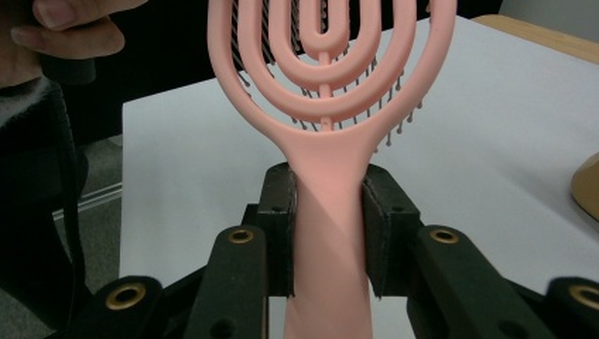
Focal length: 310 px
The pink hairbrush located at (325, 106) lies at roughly 83mm from the camera.
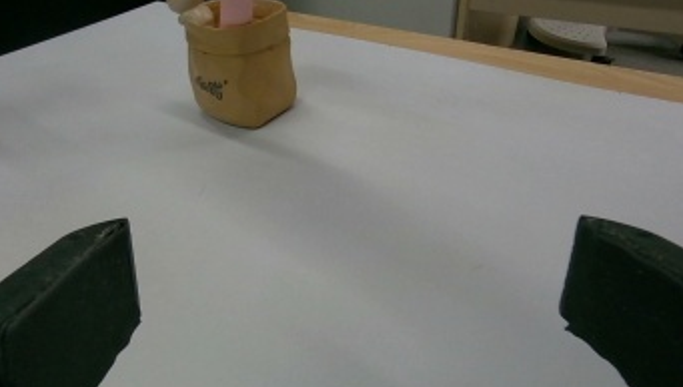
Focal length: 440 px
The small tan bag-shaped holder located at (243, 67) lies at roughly 301mm from the camera.
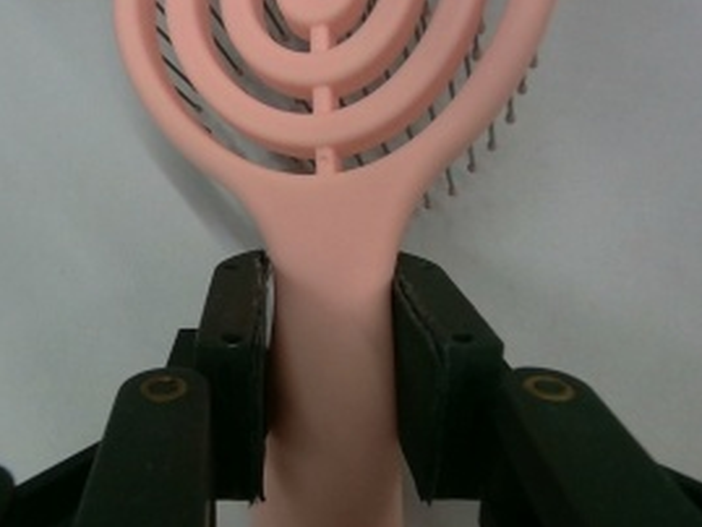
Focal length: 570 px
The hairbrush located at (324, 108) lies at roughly 78mm from the camera.
